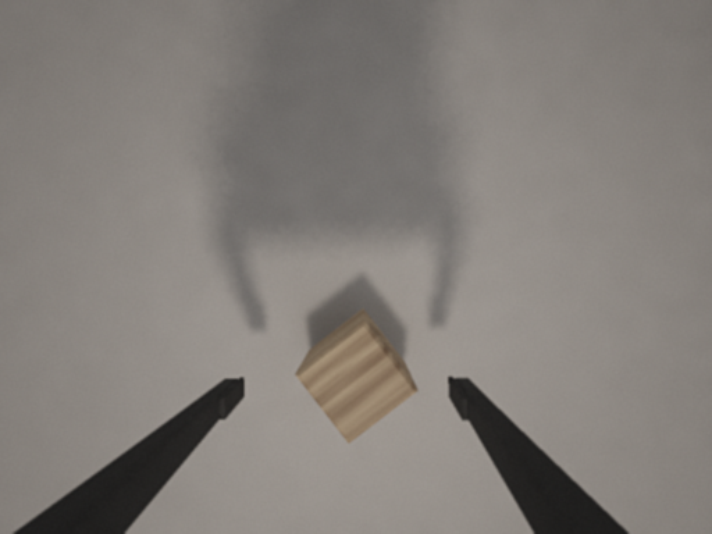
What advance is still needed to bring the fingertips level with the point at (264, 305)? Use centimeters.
3.9 centimeters.
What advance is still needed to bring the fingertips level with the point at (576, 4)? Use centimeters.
5.0 centimeters.
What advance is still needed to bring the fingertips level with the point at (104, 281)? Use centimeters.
3.7 centimeters.
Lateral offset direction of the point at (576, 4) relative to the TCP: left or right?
Right.
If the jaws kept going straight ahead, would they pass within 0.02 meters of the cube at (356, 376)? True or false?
True.
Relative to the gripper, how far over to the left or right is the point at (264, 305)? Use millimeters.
48 millimeters left.
